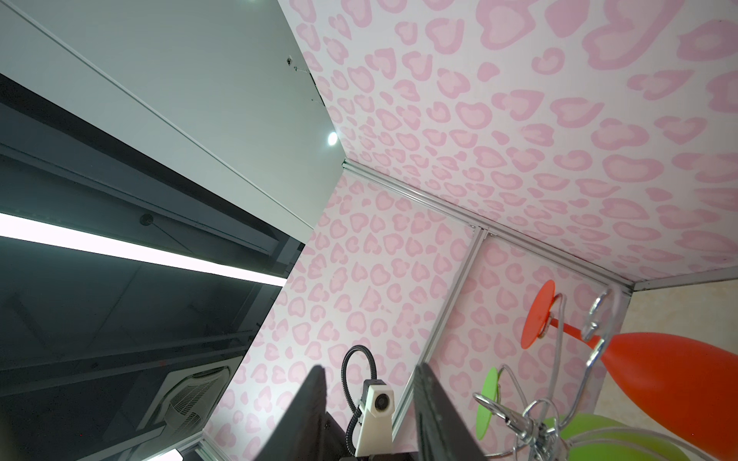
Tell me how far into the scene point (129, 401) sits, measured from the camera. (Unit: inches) 85.3 in
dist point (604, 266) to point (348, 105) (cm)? 81.9 cm
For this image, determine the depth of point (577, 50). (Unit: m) 0.326 m
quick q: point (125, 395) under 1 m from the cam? no
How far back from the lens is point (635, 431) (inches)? 7.4 in
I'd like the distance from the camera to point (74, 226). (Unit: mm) 1270 mm
